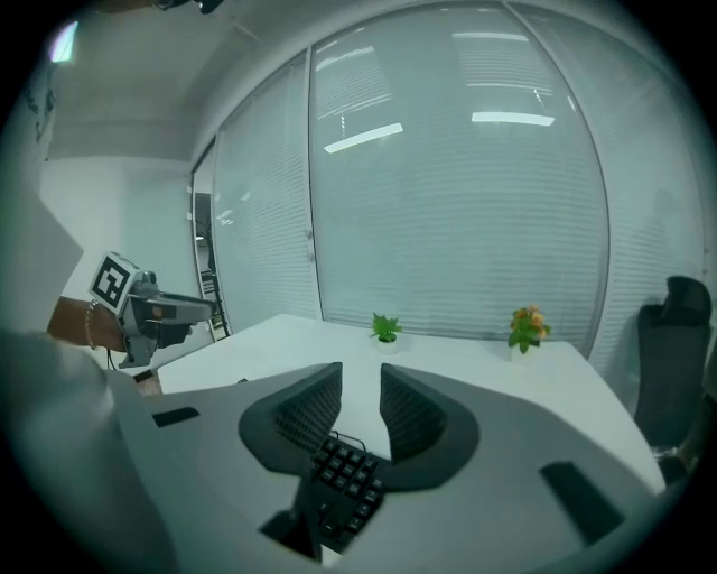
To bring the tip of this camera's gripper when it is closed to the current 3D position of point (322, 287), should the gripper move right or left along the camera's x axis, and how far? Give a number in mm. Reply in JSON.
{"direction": "left", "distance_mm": 152}

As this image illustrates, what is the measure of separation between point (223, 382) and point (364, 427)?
14.27 inches

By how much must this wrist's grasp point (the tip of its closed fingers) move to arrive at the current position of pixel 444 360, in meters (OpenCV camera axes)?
(0.225, 0.145, 0.283)

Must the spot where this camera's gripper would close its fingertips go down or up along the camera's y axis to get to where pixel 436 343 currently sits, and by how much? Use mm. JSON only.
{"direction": "down", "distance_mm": 126}

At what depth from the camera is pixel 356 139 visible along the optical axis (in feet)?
1.66

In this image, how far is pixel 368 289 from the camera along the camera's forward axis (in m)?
0.61

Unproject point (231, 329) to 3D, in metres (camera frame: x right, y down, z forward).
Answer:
(-1.135, 0.400, 1.261)

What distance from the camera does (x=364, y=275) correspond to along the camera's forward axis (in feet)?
1.99

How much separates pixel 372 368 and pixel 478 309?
36.5cm

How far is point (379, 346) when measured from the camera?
452 mm

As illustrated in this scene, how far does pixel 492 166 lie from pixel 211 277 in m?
2.81

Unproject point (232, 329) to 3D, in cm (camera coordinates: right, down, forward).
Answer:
(-111.2, 39.5, 125.0)

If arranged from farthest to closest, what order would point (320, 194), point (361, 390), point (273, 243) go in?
point (273, 243) → point (320, 194) → point (361, 390)

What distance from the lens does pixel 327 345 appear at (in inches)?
20.04

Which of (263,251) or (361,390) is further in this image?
(263,251)

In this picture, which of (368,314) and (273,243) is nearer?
(368,314)

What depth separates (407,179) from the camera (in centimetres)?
47.1

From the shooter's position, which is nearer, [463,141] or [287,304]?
[463,141]

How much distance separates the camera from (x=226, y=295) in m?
1.17

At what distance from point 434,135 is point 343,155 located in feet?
1.06

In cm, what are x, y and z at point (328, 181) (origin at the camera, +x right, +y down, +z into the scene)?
(-11.9, -39.5, 58.7)

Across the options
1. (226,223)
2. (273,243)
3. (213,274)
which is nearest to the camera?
(273,243)

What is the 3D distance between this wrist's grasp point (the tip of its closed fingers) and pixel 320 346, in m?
0.44

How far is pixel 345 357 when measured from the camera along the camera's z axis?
0.45 m

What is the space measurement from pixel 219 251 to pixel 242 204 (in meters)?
0.53

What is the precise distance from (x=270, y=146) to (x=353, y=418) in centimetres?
115.3

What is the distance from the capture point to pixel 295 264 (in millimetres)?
744
